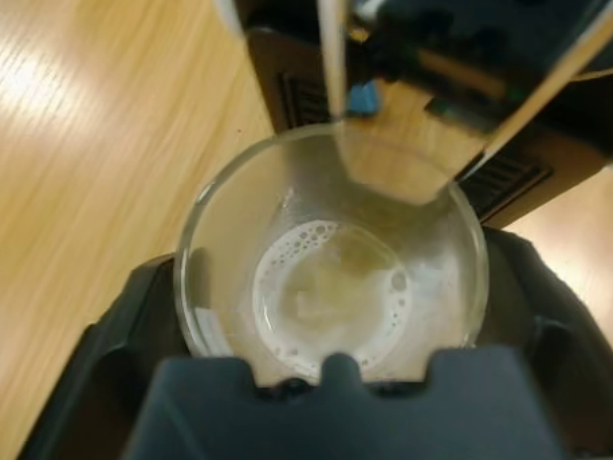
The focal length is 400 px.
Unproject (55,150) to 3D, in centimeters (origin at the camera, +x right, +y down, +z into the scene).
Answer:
(-13.3, -4.1, 22.5)

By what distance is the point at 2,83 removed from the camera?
23.7 centimetres

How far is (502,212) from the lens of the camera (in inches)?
4.95

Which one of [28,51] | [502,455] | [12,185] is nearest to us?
[502,455]

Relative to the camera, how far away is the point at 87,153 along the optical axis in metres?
0.224

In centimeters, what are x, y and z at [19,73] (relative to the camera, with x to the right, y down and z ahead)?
(-15.9, -8.6, 23.9)

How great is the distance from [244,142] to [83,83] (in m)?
0.096

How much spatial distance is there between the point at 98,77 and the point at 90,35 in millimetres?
28

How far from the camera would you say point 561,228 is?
20.5 cm

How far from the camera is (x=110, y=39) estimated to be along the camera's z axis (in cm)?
24.4

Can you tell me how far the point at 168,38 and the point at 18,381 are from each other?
0.197 m

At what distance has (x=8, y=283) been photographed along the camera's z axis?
0.670 feet

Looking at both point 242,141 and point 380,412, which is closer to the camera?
point 380,412

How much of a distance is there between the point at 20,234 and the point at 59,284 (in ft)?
0.114

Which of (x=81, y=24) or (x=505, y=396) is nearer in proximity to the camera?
(x=505, y=396)

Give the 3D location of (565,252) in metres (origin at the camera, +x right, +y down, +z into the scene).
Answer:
(0.135, 0.012, 0.201)

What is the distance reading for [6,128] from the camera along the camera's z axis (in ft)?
0.752

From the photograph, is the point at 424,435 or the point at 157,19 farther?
the point at 157,19

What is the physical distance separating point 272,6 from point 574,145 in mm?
67

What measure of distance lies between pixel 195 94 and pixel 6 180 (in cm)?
10.9

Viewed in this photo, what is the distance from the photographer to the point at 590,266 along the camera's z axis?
19.8 cm

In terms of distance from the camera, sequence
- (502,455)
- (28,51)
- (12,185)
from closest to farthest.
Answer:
(502,455) → (12,185) → (28,51)

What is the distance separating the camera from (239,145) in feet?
0.731
